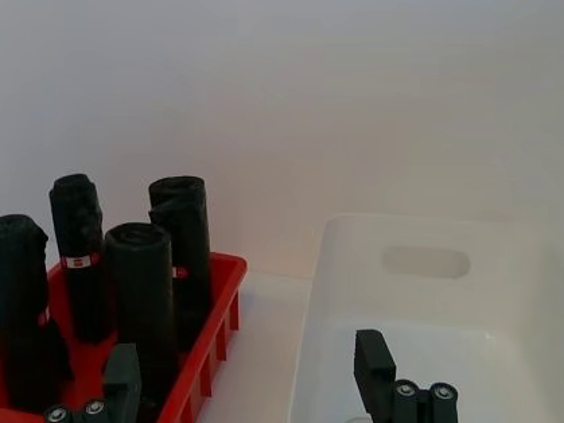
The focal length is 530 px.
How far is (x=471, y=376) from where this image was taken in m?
0.472

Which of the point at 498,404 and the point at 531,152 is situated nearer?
the point at 498,404

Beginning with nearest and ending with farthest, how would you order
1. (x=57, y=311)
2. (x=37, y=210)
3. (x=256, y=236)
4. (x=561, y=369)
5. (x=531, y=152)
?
(x=561, y=369) < (x=57, y=311) < (x=531, y=152) < (x=256, y=236) < (x=37, y=210)

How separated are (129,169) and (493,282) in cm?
40.1

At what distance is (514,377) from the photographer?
0.468m

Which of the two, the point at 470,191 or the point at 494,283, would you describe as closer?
the point at 494,283

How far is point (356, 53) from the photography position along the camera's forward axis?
0.507 metres

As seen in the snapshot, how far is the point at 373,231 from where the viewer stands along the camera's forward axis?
1.675 ft

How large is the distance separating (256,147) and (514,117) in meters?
0.251

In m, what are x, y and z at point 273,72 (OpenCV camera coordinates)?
(-0.008, -0.140, 0.529)

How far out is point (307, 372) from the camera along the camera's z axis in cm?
39.3

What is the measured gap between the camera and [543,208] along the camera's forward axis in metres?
0.536

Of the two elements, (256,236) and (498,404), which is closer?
(498,404)

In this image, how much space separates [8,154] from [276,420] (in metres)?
0.461

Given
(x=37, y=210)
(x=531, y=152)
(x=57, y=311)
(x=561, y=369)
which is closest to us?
(x=561, y=369)

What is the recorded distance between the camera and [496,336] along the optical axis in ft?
1.677

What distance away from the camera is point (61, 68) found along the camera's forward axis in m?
0.570

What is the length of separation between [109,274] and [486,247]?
332mm

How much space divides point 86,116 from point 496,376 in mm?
490

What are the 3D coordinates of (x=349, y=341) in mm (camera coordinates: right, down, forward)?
(62, 121, 507)

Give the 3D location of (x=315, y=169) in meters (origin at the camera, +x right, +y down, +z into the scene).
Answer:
(0.035, -0.045, 0.565)

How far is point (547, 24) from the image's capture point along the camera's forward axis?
468 millimetres

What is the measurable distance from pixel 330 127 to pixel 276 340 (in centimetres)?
21.8
